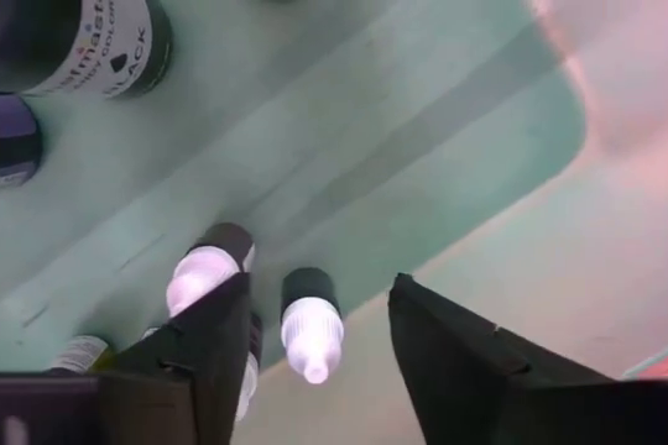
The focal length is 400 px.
**In this wrist-cam shot, is the small white-capped bottle seen at 220,254 right of the fingers?**
No

**How far forward of the tool tip is the small white-capped bottle seen at 220,254, along the tool axis?**
1.0cm

